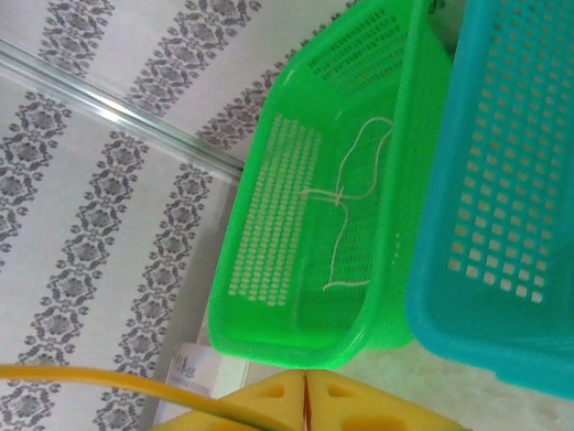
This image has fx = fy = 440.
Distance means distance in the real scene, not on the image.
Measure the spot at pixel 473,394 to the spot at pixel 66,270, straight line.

62 centimeters

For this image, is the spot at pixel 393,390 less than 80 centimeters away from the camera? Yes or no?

yes

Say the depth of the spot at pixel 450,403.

31 centimeters

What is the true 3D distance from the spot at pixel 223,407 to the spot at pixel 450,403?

30 centimeters

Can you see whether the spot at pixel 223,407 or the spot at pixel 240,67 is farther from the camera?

the spot at pixel 240,67

